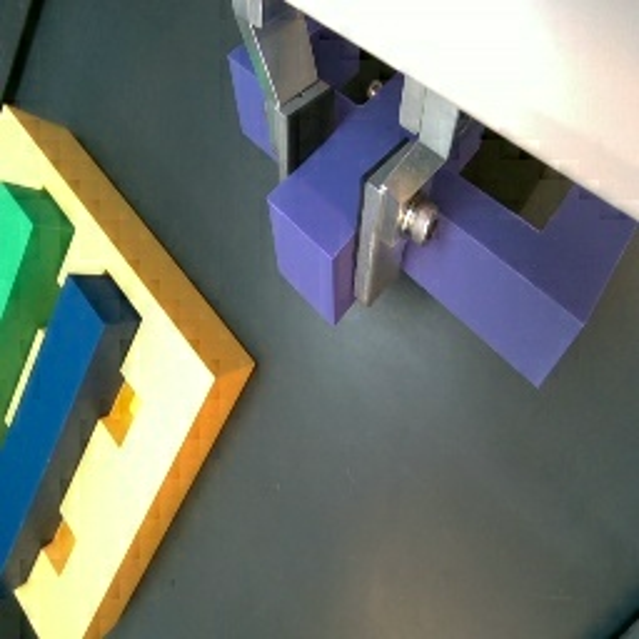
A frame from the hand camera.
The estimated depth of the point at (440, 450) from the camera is 9.5 in.
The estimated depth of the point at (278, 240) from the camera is 6.1 in.
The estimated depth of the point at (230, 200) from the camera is 11.2 in.
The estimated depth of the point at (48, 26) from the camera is 13.4 in.
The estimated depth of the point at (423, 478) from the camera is 9.6 in.
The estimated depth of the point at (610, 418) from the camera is 8.2 in.
